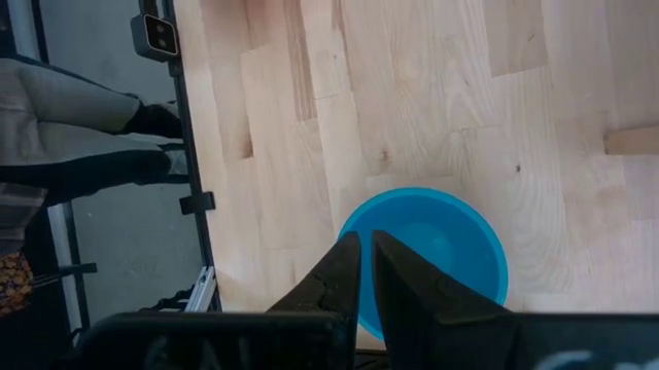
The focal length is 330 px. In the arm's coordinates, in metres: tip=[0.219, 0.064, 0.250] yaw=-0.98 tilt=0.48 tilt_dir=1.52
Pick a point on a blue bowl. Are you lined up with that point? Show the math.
Blue bowl: at (422, 215)
Going straight down, the gripper lands at: (428, 191)
Gap right in the picture ≈ -0.009 m
Gap up in the picture ≈ -0.028 m
Picture right, in the arm's axes = (cos(yaw), sin(yaw)) = (cos(-0.98), sin(-0.98)) = (0.557, -0.830)
Picture up, in the arm's axes = (-sin(yaw), cos(yaw)) = (0.830, 0.557)
Move = gap right * picture right + gap up * picture up = -0.009 * (0.557, -0.830) + (-0.028) * (0.830, 0.557) = (-0.028, -0.008) m
Target = tip + move = (0.219, 0.064) + (-0.028, -0.008) = (0.191, 0.056) m
Length of the move = sqrt((-0.028)^2 + (-0.008)^2) = 0.029 m
Lined up (within 0.02 m)? 0.029 >= 0.02, so no
